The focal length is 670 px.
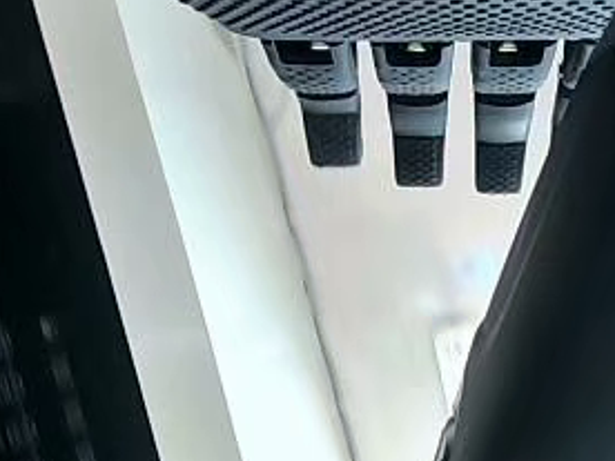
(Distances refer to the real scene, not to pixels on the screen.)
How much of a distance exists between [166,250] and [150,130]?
0.06m

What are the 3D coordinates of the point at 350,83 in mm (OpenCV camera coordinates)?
(10, -35, 160)

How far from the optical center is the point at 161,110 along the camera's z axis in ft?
1.28

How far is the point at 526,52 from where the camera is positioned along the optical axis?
138 mm

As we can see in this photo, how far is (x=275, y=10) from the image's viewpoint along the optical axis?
0.331 ft

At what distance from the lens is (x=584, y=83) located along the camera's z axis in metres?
0.06

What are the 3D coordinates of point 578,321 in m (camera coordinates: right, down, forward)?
(0.027, 0.009, 0.065)

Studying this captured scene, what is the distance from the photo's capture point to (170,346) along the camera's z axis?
383mm

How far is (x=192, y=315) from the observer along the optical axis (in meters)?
0.38

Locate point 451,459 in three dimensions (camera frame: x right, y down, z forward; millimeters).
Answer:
(18, 29, 86)

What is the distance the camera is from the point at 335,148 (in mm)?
182

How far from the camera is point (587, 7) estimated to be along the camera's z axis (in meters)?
0.09

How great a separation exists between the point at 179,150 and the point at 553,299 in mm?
356

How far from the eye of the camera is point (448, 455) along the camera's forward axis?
87mm

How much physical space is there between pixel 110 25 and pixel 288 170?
45.3 cm
